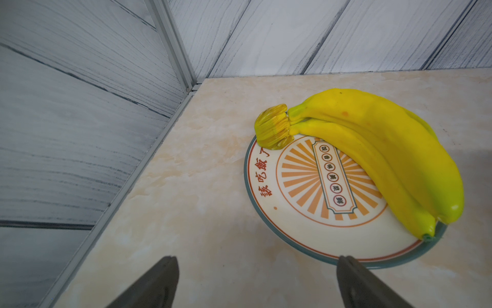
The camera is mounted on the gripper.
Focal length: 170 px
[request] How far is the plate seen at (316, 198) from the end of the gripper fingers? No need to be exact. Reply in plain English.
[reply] Distance from the claw tips to the plate is estimated at 11cm.
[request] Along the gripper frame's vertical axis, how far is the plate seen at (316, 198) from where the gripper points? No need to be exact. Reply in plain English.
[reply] In the gripper's frame, the vertical correction needed to align with the plate seen at (316, 198) is 3cm down.
